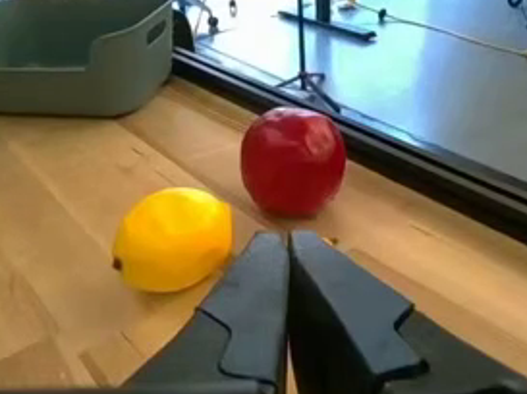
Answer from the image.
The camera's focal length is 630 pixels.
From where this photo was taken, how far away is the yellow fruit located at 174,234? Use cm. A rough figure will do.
about 32 centimeters
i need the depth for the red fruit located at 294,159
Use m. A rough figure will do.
about 0.37 meters
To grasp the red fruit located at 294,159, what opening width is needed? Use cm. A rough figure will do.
about 6 centimeters
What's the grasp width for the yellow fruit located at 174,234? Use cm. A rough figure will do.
about 6 centimeters
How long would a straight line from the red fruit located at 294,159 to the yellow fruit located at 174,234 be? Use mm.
about 90 millimeters
